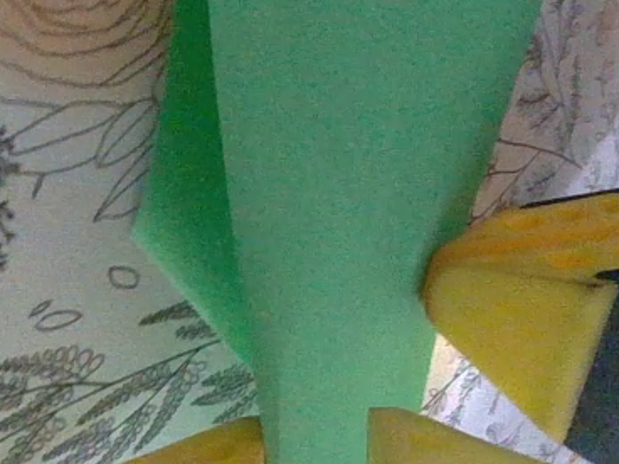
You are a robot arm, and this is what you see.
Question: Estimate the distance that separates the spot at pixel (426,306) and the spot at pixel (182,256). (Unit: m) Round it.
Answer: 0.07 metres.

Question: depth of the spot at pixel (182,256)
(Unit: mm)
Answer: 98 millimetres.

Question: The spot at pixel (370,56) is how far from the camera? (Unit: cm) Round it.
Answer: 11 centimetres.

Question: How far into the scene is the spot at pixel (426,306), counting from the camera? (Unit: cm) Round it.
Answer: 15 centimetres.

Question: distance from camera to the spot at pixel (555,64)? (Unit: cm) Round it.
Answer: 17 centimetres.

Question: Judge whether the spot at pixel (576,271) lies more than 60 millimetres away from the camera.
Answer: Yes.

